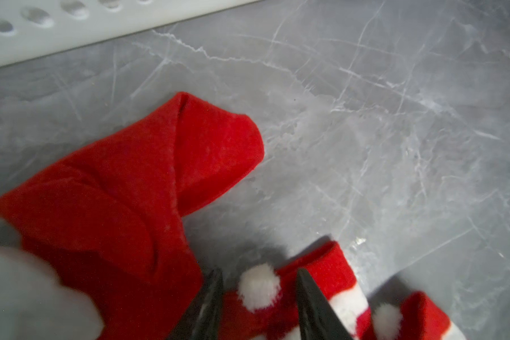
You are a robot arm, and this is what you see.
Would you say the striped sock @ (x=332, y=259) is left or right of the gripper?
right
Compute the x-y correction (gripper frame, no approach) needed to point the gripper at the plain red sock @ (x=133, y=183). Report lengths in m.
left: 0.056 meters / up: 0.046 meters
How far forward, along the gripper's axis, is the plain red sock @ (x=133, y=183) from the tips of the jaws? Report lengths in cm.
0.9 centimeters
